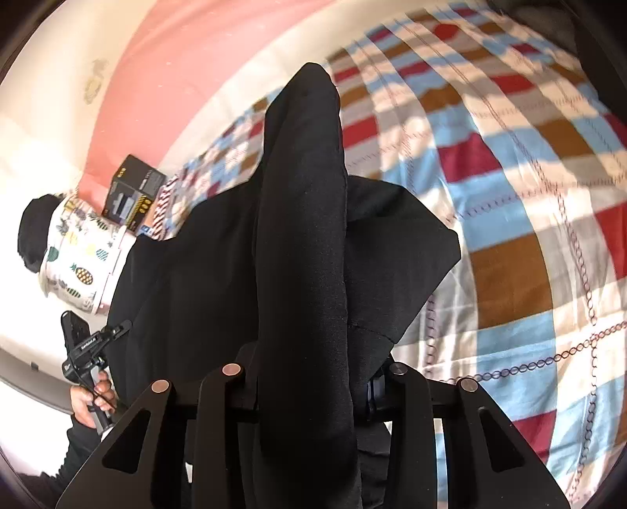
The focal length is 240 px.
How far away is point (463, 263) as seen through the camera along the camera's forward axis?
180 millimetres

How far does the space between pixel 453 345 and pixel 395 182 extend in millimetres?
190

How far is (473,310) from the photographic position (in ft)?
0.52

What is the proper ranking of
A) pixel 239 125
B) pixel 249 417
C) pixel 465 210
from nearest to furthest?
1. pixel 249 417
2. pixel 465 210
3. pixel 239 125

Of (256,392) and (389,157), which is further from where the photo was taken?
(389,157)

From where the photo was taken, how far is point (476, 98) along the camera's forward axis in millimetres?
219

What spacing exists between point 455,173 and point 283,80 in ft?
2.32

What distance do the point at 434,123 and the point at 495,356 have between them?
0.951 ft

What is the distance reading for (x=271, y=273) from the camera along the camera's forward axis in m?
0.08

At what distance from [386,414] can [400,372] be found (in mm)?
16

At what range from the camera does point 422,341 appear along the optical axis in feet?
0.58

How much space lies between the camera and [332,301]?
0.249 feet

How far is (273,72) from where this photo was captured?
0.60m

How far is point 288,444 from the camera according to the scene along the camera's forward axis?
0.06 metres

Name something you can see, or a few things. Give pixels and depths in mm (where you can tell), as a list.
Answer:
- black printed box [133,192]: 865 mm
- pineapple-print pillow [78,254]

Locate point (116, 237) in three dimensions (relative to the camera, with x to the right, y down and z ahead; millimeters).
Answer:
(-866, -115, 802)

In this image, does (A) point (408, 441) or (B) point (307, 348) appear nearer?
(A) point (408, 441)

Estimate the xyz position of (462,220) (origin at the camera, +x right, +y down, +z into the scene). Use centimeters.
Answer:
(14.2, -4.0, 19.2)
